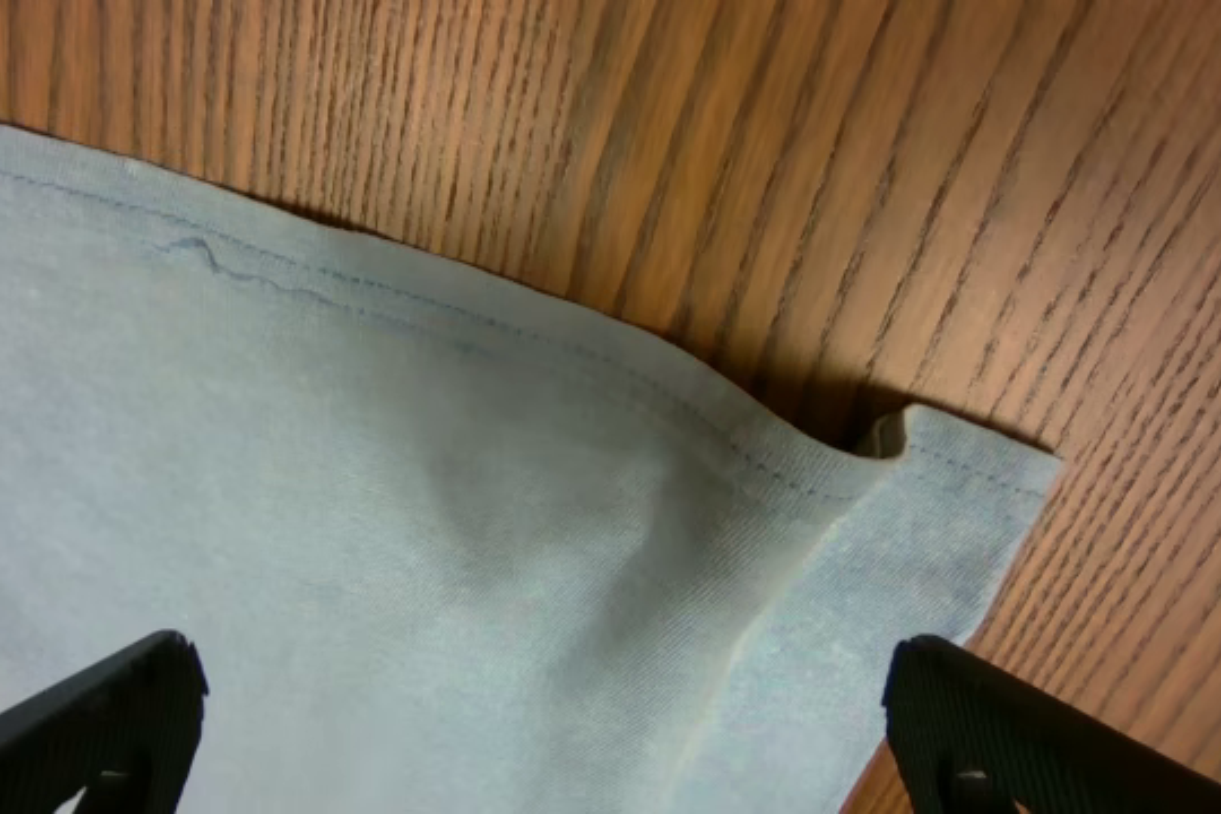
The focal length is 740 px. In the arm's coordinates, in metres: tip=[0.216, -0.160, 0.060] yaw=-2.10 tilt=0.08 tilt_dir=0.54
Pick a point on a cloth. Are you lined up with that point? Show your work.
Cloth: at (541, 589)
Going straight down, the gripper lands at: (567, 444)
Gap right in the image ≈ -0.006 m
Gap up in the image ≈ -0.037 m
Image right, in the arm's axes = (cos(yaw), sin(yaw)) = (cos(-2.10), sin(-2.10)) = (-0.505, -0.863)
Image up, in the arm's axes = (-sin(yaw), cos(yaw)) = (0.863, -0.505)
Move = gap right × image right + gap up × image up = -0.006 × (-0.505, -0.863) + (-0.037) × (0.863, -0.505) = (-0.029, 0.024) m
Goal = tip + move = (0.216, -0.160) + (-0.029, 0.024) = (0.187, -0.136) m
Distance to move = √((-0.029)² + 0.024²) = 0.038 m
Lined up (within 0.02 m)? 0.038 ≥ 0.02, so no
